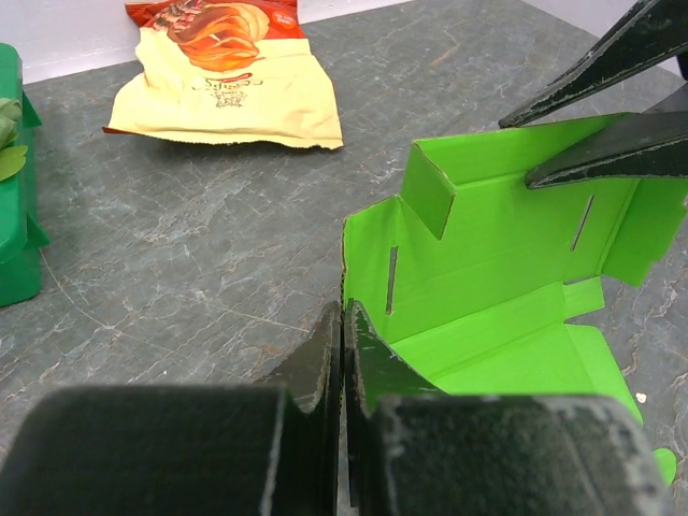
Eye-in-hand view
(1) What's the depth to the spot at pixel 316,297, in inches?
Solution: 11.4
(2) What distance is the spot at pixel 130,142 from the camera at, in inches?
Solution: 14.8
(3) whats closer to the camera the spot at pixel 371,271 or the spot at pixel 399,372
Solution: spot at pixel 399,372
(4) quick q: the spot at pixel 427,301 under 18 inches from the cam? Answer yes or no.
Solution: yes
(5) Tell me the distance from the camera to the spot at pixel 360,52. Use inches.
Solution: 20.4
(6) How far into the scene is the spot at pixel 254,262, counting from the camera, in inches?
Solution: 12.0
(7) Give me the direct distance from the spot at pixel 399,372 to the spot at pixel 360,52. Use inches.
Solution: 20.2
